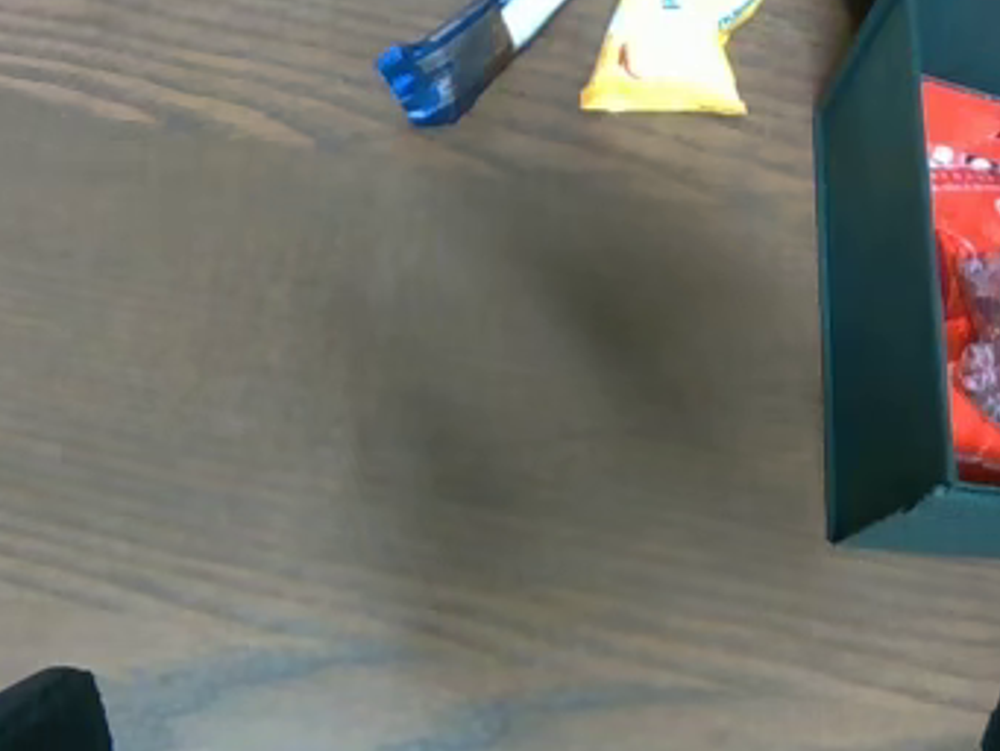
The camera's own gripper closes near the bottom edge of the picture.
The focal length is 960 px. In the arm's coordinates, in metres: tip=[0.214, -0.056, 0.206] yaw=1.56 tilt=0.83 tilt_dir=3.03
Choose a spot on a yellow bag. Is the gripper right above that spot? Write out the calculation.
Yellow bag: at (664, 74)
Where the gripper would land: (460, 743)
Error right in the picture ≈ 0.068 m
Error up in the picture ≈ 0.240 m
Picture right, in the arm's axes = (cos(yaw), sin(yaw)) = (cos(1.56), sin(1.56)) = (0.011, 1.000)
Picture up, in the arm's axes = (-sin(yaw), cos(yaw)) = (-1.000, 0.011)
Move = error right × picture right + error up × picture up = 0.068 × (0.011, 1.000) + 0.240 × (-1.000, 0.011) = (-0.239, 0.071) m
Target = tip + move = (0.214, -0.056) + (-0.239, 0.071) = (-0.025, 0.015) m
Distance to move = √((-0.239)² + 0.071²) = 0.249 m
Lined up (within 0.02 m)? 0.249 ≥ 0.02, so no
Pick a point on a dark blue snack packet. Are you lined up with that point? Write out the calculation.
Dark blue snack packet: at (435, 68)
Where the gripper would land: (460, 743)
Error right in the picture ≈ -0.018 m
Error up in the picture ≈ 0.234 m
Picture right, in the arm's axes = (cos(yaw), sin(yaw)) = (cos(1.56), sin(1.56)) = (0.011, 1.000)
Picture up, in the arm's axes = (-sin(yaw), cos(yaw)) = (-1.000, 0.011)
Move = error right × picture right + error up × picture up = -0.018 × (0.011, 1.000) + 0.234 × (-1.000, 0.011) = (-0.234, -0.015) m
Target = tip + move = (0.214, -0.056) + (-0.234, -0.015) = (-0.020, -0.071) m
Distance to move = √((-0.234)² + (-0.015)²) = 0.234 m
Lined up (within 0.02 m)? 0.234 ≥ 0.02, so no
